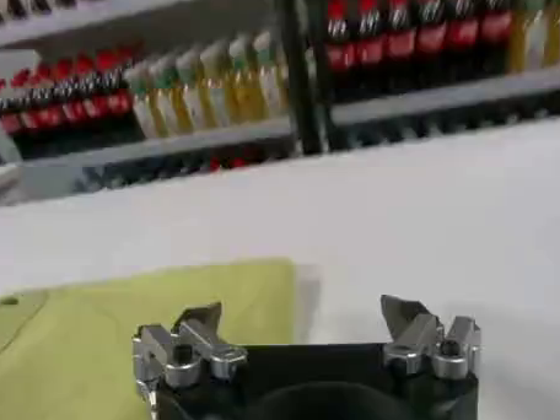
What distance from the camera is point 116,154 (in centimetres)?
118.3

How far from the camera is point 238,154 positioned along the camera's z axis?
1.267m

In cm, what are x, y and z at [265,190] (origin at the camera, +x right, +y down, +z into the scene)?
(-1.8, -2.4, 51.8)

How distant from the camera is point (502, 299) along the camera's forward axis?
0.271 m

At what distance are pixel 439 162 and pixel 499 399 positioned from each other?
327 mm

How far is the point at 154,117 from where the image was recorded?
3.754 feet

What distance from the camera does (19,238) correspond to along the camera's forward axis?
21.87 inches

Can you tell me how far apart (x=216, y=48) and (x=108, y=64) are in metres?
0.301

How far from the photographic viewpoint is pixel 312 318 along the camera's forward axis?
297 mm

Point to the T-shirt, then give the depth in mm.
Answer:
[80, 345], 326 mm

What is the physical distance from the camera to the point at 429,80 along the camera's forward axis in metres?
0.998

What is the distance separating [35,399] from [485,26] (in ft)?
3.469

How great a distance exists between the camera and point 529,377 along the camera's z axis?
21.5 centimetres

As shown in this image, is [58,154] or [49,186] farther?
[49,186]

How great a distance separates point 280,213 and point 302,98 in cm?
57.1

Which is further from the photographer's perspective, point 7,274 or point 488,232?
point 7,274

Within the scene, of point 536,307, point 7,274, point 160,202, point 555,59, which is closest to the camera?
point 536,307

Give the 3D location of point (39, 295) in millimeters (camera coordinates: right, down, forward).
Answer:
(-240, 85, 409)
